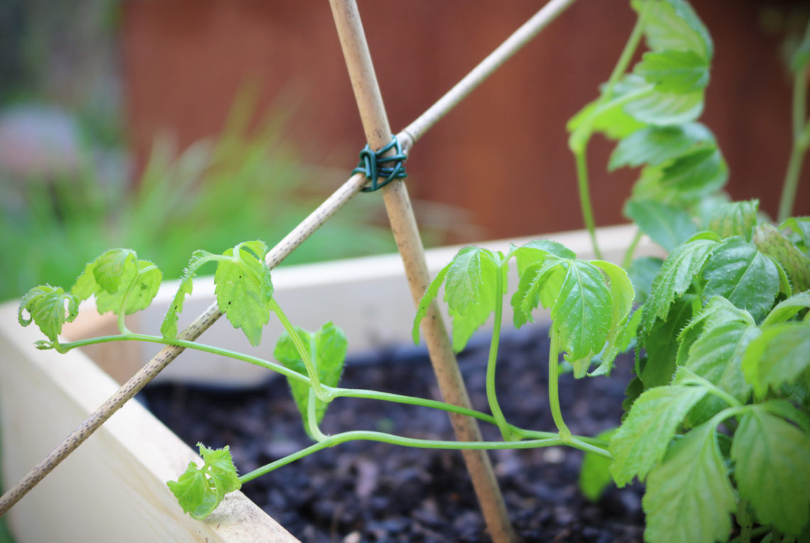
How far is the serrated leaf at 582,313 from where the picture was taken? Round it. approximately 33 cm
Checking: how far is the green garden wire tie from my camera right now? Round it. approximately 40 cm
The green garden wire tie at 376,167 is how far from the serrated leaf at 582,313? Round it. approximately 12 cm
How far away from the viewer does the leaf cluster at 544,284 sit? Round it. approximately 35 cm
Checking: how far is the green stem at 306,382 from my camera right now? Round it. approximately 36 cm
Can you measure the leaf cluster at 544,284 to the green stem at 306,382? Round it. approximately 10 cm
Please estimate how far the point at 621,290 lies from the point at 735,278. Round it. approximately 5 cm
